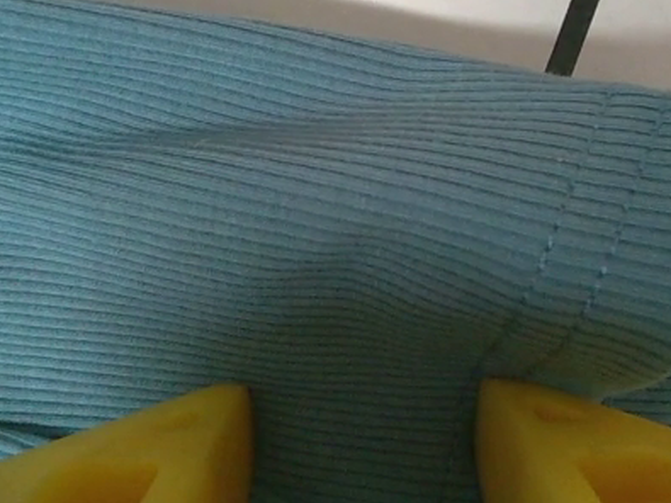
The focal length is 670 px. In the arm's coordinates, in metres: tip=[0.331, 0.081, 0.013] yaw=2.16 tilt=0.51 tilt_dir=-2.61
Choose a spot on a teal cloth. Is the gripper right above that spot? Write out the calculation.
Teal cloth: at (87, 213)
Going straight down, the gripper lands at: (364, 418)
Gap right in the picture ≈ -0.037 m
Gap up in the picture ≈ 0.029 m
Picture right, in the arm's axes = (cos(yaw), sin(yaw)) = (cos(2.16), sin(2.16)) = (-0.556, 0.831)
Picture up, in the arm's axes = (-sin(yaw), cos(yaw)) = (-0.831, -0.556)
Move = gap right * picture right + gap up * picture up = -0.037 * (-0.556, 0.831) + 0.029 * (-0.831, -0.556) = (-0.004, -0.047) m
Goal = tip + move = (0.331, 0.081) + (-0.004, -0.047) = (0.327, 0.034) m
Length of the move = sqrt((-0.004)^2 + (-0.047)^2) = 0.047 m
Lined up (within 0.02 m)? 0.047 >= 0.02, so no
